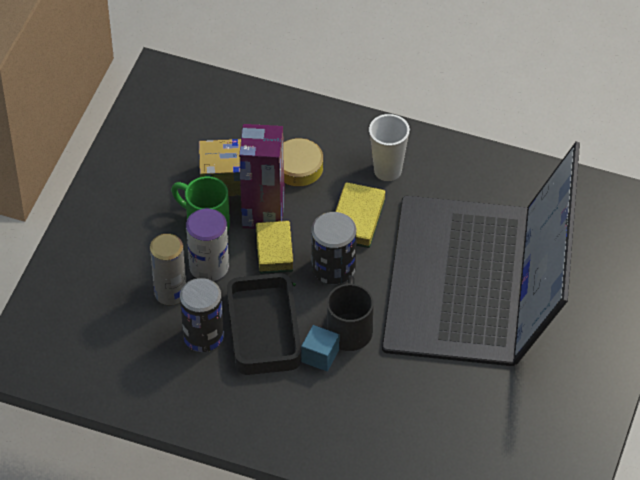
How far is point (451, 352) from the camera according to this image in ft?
12.593

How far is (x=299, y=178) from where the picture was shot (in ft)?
13.254

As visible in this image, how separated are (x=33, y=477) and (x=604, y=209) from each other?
140.5 centimetres

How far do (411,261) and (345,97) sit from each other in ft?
4.871

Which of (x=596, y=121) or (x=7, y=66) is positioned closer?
(x=7, y=66)

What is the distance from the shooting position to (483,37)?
5.498m

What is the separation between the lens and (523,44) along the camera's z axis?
548.4 centimetres

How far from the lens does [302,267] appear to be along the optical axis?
3.958 metres

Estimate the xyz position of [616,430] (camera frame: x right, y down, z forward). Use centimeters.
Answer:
(47.2, 30.4, 376.2)

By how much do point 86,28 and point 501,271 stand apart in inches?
63.00

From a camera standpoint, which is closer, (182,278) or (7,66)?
(182,278)

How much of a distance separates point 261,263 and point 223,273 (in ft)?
0.217

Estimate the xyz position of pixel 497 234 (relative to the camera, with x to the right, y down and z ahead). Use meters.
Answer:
(0.300, -0.009, 3.984)

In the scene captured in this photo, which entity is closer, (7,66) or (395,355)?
(395,355)

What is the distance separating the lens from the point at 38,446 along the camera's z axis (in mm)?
4821

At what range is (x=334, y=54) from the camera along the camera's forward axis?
5466 millimetres

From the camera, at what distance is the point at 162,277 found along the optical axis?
151.40 inches
